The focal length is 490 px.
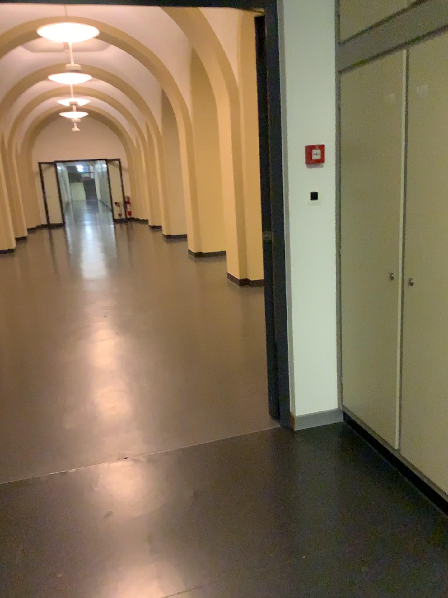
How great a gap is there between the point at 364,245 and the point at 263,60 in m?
1.06

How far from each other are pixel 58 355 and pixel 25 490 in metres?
1.95

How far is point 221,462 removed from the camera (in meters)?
2.50

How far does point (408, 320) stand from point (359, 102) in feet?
3.26

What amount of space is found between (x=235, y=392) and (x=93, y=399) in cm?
97

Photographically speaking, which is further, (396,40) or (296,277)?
(296,277)

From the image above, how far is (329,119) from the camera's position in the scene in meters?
2.46

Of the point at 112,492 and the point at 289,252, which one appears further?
the point at 289,252

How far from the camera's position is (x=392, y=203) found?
80.7 inches

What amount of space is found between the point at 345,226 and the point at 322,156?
0.37 m

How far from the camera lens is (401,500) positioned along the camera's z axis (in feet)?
7.02

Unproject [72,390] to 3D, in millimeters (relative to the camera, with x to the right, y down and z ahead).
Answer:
(-1074, 695, 3516)

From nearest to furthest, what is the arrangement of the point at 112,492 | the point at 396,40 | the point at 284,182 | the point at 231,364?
the point at 396,40 < the point at 112,492 < the point at 284,182 < the point at 231,364

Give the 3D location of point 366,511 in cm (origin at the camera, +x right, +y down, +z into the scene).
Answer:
(60, 92, 208)

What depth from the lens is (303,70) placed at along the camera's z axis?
2391 millimetres

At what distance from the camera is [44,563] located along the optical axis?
1901mm

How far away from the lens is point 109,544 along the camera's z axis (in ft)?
6.49

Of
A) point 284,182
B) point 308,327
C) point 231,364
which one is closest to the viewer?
point 284,182

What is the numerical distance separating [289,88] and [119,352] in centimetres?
264

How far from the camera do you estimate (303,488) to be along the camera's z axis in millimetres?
2256

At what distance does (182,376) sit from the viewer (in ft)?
12.0

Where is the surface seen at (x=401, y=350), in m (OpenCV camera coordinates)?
(0.76, 0.25, 2.11)

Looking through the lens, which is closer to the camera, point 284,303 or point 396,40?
point 396,40
